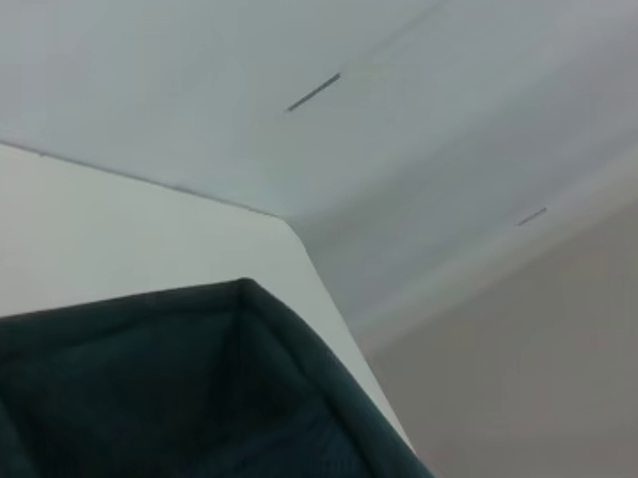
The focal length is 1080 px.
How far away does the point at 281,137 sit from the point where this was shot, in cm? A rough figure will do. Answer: ~76 centimetres
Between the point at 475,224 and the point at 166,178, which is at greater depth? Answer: the point at 475,224
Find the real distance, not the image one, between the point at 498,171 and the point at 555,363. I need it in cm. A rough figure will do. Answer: ~52 centimetres
